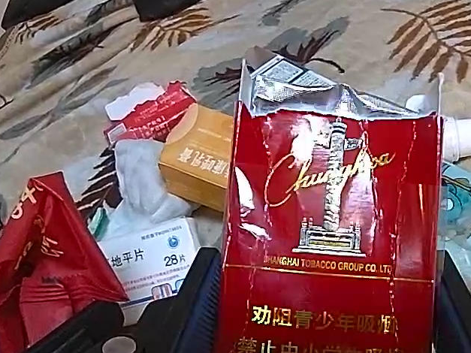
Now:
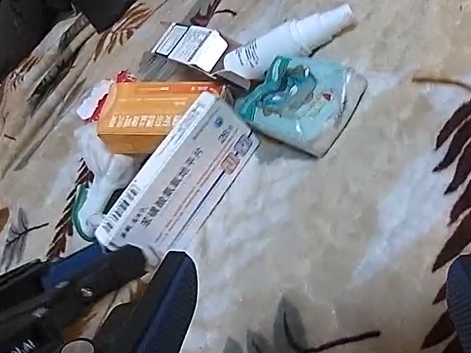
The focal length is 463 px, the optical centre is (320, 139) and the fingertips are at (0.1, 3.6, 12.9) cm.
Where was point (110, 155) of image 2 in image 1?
[163, 193]
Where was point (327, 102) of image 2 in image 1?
out of view
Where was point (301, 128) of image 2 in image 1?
out of view
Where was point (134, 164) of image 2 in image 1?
[186, 212]
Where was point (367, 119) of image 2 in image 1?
out of view
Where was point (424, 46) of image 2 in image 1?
out of view
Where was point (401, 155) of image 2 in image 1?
out of view
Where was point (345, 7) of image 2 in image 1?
out of view
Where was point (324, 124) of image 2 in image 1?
out of view
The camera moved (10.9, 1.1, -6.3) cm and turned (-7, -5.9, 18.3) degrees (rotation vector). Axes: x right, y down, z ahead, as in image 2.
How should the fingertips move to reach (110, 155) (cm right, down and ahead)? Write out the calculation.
In image 1: (163, 193)
Lens distortion: too large to triangulate
Depth by eye ≈ 33.8 cm
Right of the camera ≈ -16.6 cm
Down from the camera ≈ 1.2 cm
Offset = (right, down, depth) - fingertips = (-16.6, 1.2, 33.8) - (0.1, 3.6, 12.9) = (-16.7, -2.4, 20.9) cm
Between the fingers? no
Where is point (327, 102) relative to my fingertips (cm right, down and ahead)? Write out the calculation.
In image 1: out of view, so can't triangulate
Depth by eye ≈ 25.8 cm
Right of the camera = (x - centre x) × depth / focal length = (327 - 320) × 25.8 / 463 = 0.4 cm
Down from the camera = (y - centre y) × depth / focal length = (102 - 139) × 25.8 / 463 = -2.1 cm
Offset = (right, down, depth) - fingertips = (0.4, -2.1, 25.8) - (0.1, 3.6, 12.9) = (0.3, -5.7, 12.9) cm
Between the fingers? no
